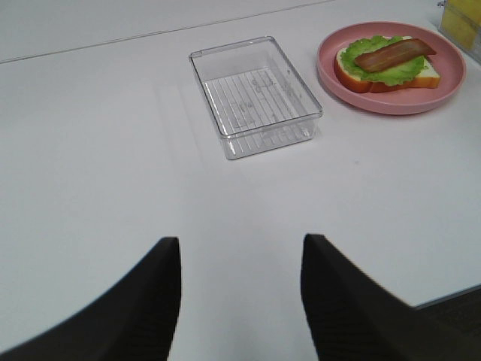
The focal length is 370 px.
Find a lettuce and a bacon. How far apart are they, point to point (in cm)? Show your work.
Lettuce: at (404, 71), depth ~ 53.6 cm
Bacon: at (394, 54), depth ~ 54.9 cm
Difference in the image plane ~ 3.0 cm
Depth difference = 54.9 - 53.6 = 1.3 cm
Total distance = sqrt(difference in the image plane**2 + depth difference**2) = sqrt(3.0**2 + 1.3**2) = 3.3 cm
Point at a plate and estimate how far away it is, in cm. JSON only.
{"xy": [411, 101], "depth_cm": 52.6}
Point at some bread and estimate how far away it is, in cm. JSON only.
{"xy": [428, 78], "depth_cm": 53.0}
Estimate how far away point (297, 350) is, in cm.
32.7
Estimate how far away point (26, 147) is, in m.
0.507
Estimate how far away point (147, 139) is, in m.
0.508
